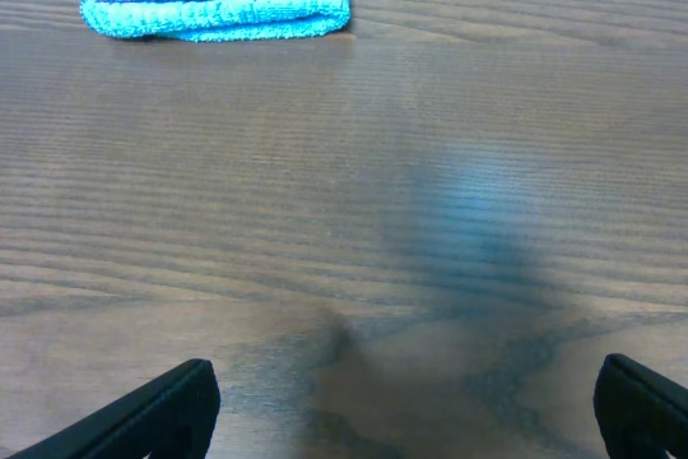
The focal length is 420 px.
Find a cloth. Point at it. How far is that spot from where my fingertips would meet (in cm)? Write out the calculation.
Where the fingertips would meet: at (395, 377), depth ≈ 9.5 cm
Cloth: at (194, 19), depth ≈ 25.1 cm
Forward = object depth - fingertip depth = 25.1 - 9.5 = 15.6 cm
Right of the fingertips ≈ -12.5 cm
Down from the fingertips ≈ -16.3 cm
Distance = √(forward² + right² + down²) = √(15.6² + (-12.5)² + (-16.3)²) = 25.8 cm
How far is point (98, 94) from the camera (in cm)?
24.4
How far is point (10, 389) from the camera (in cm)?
16.6
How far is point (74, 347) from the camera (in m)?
0.174
